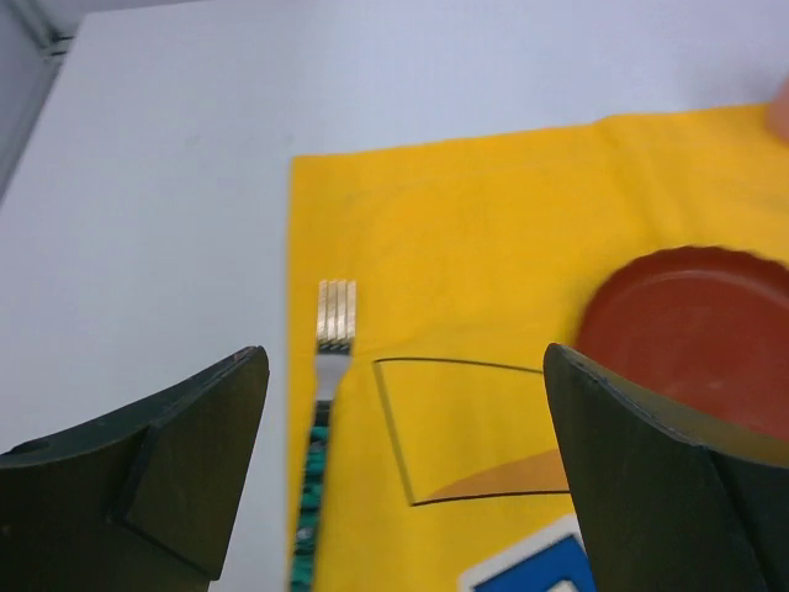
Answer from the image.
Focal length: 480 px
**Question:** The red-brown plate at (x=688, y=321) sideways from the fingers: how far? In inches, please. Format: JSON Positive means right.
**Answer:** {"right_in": 7}

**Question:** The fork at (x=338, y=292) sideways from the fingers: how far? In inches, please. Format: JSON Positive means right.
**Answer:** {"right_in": -2}

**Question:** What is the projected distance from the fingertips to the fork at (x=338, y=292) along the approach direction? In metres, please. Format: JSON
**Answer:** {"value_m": 0.14}

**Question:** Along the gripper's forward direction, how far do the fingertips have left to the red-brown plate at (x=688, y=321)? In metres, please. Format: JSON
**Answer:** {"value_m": 0.11}

